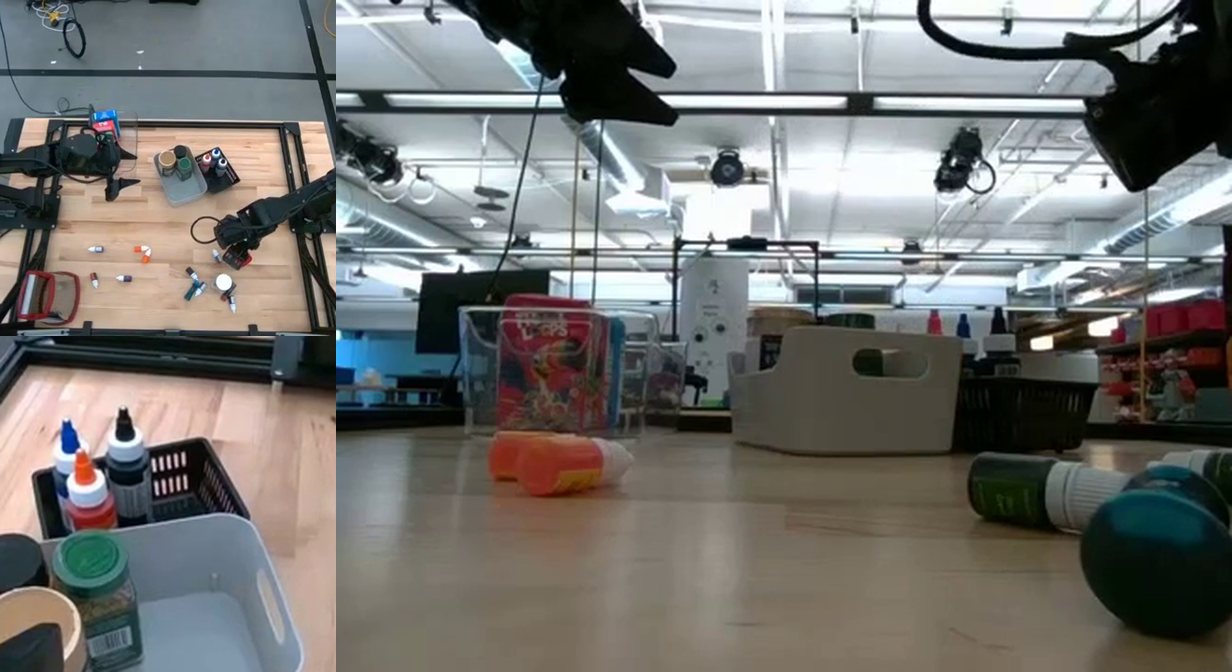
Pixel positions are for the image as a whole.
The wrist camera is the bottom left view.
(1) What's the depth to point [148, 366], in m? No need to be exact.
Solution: Roughly 0.67 m.
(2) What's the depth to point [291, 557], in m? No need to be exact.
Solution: Roughly 0.46 m.
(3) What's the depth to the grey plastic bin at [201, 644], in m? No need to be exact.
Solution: Roughly 0.39 m.
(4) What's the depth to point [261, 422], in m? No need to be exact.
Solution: Roughly 0.60 m.
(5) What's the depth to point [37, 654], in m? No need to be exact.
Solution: Roughly 0.09 m.
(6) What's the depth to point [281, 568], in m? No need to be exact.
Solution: Roughly 0.45 m.
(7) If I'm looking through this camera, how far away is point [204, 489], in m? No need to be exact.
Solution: Close to 0.49 m.
